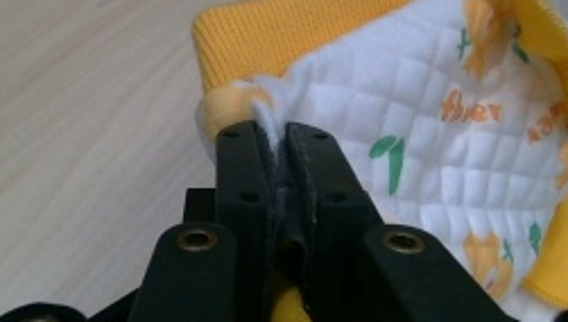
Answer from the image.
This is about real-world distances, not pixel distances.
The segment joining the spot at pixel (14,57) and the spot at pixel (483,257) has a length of 9.3 inches.
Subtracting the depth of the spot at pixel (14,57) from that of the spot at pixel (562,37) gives -4.6 inches.
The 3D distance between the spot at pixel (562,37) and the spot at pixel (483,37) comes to 0.7 inches.
